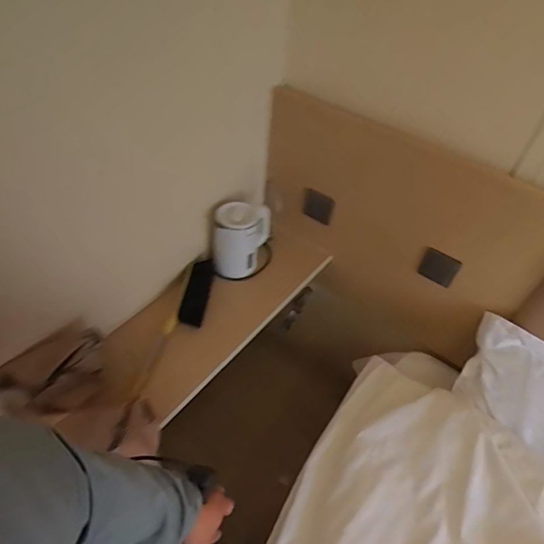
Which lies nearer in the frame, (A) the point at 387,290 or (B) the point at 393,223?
(B) the point at 393,223

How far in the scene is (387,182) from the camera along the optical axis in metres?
1.019

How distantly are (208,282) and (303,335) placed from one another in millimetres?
535

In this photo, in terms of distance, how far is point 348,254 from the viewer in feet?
3.996

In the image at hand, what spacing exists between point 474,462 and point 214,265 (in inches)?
29.87

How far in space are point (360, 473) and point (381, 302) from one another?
499 millimetres

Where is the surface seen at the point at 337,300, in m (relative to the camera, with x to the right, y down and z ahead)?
(0.218, 0.094, 1.378)

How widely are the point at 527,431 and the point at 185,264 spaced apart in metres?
0.911

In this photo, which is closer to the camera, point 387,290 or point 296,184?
point 296,184

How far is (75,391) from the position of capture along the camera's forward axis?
0.812 m

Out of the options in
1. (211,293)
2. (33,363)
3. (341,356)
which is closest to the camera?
(33,363)

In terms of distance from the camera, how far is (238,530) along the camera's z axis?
3.996ft

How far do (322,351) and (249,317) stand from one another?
0.505 m

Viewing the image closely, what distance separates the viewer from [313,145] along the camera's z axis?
38.18 inches

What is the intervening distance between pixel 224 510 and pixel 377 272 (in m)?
0.761

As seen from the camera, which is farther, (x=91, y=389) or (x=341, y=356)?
(x=341, y=356)

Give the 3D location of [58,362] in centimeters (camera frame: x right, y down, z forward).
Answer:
(-41.2, 17.5, 80.1)

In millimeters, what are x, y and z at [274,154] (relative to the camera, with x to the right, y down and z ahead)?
(6, -286, 1014)

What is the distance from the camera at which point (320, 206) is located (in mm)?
1123

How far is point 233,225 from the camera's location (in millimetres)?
1026

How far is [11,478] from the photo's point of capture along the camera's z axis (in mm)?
330

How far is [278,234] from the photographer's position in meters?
1.189

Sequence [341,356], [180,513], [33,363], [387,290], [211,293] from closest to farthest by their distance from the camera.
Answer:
[180,513], [33,363], [211,293], [387,290], [341,356]
